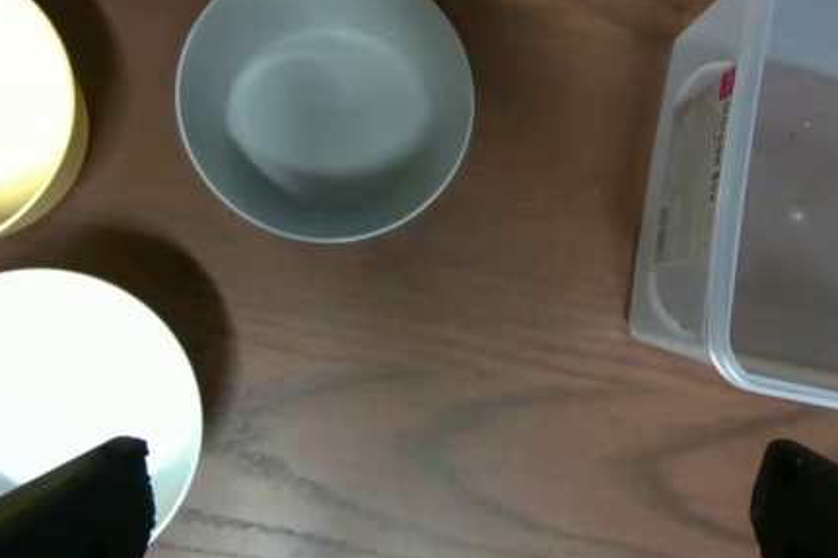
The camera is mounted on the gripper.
Measured at the fingertips, my distance to the pale grey bowl @ (325, 80) is 24.2 centimetres.
To bring the tool in line with the white bowl @ (32, 368), nudge it left.
Looking down the gripper's axis, the fingertips are behind the white bowl @ (32, 368) by 15.1 centimetres.
